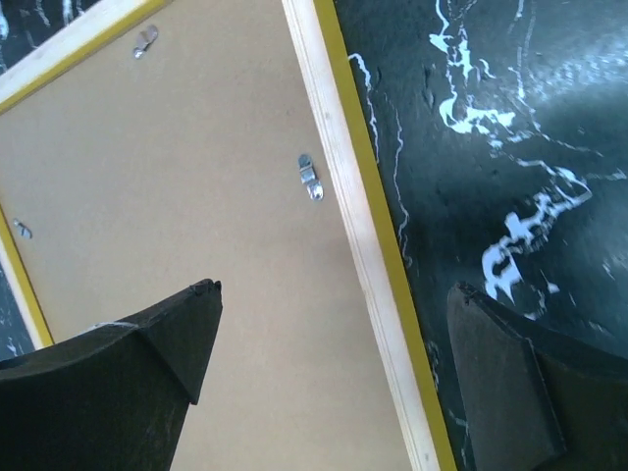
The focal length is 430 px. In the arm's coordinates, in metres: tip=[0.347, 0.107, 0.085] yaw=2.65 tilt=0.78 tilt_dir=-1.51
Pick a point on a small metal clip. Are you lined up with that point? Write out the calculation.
Small metal clip: pixel (310, 181)
Spot straight below the gripper: (389, 253)
Gap right in the image ≈ -0.044 m
Gap up in the image ≈ 0.031 m
Image right, in the arm's axes = (cos(yaw), sin(yaw)) = (cos(2.65), sin(2.65)) = (-0.882, 0.472)
Image up, in the arm's axes = (-sin(yaw), cos(yaw)) = (-0.472, -0.882)
Move = gap right × image right + gap up × image up = -0.044 × (-0.882, 0.472) + 0.031 × (-0.472, -0.882) = (0.024, -0.048) m
Goal = tip + move = (0.347, 0.107) + (0.024, -0.048) = (0.371, 0.059) m
Distance to move = √(0.024² + (-0.048)²) = 0.054 m
Lined up (within 0.02 m)? 0.054 ≥ 0.02, so no
